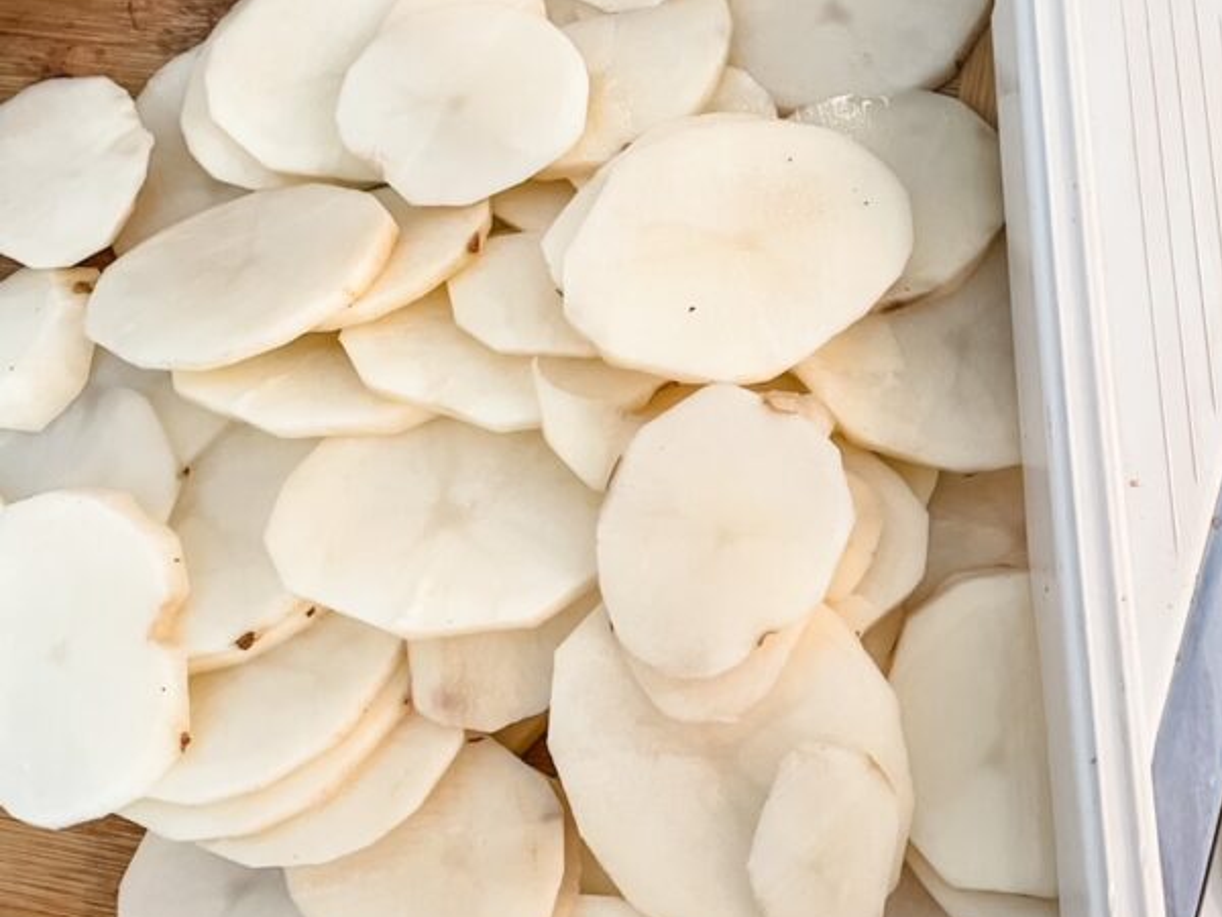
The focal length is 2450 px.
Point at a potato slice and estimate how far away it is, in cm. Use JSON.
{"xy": [703, 773], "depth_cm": 44.9}
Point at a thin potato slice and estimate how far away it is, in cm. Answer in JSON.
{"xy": [734, 247], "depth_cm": 46.1}
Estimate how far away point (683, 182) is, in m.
0.465
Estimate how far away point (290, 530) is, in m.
0.460
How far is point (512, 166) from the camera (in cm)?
47.6
